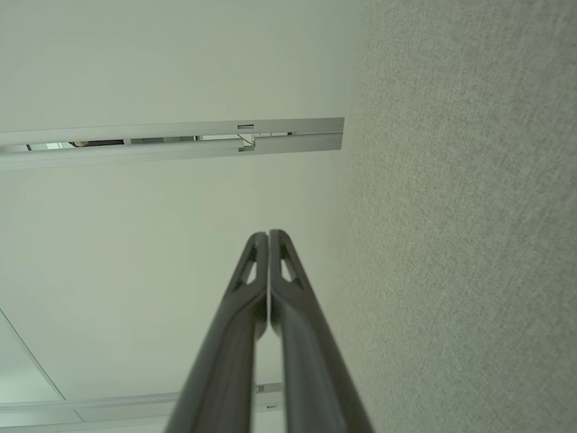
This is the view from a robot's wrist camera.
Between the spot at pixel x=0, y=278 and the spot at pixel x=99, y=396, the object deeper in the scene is the spot at pixel x=99, y=396.
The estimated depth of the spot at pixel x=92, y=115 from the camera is 64 centimeters.
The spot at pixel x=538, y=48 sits 14 centimeters from the camera.
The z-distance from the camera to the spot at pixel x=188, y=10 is 57 centimeters.
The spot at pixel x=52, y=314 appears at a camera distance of 92 centimeters.
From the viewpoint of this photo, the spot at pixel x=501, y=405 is 18 centimeters away.
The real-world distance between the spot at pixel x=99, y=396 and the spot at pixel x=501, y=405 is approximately 144 centimeters.
